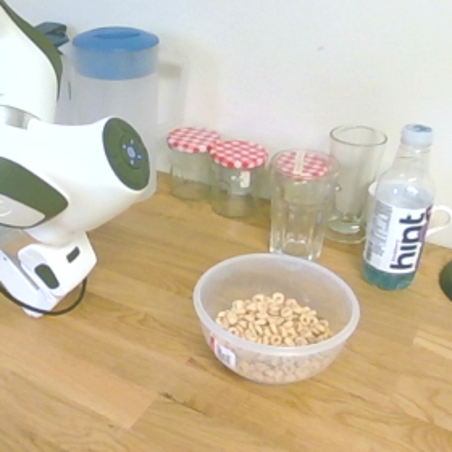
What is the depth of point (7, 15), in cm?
52.9
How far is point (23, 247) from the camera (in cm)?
61.7
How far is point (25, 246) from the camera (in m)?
0.61
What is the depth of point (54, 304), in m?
0.67
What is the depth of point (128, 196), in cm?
54.9
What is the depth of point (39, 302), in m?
0.69
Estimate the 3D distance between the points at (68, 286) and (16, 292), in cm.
8.4
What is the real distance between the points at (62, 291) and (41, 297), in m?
0.05
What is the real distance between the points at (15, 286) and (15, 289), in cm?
0.5
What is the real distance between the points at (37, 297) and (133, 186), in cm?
21.3
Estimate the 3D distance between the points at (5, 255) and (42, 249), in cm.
7.6
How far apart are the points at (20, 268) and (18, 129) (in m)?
0.21
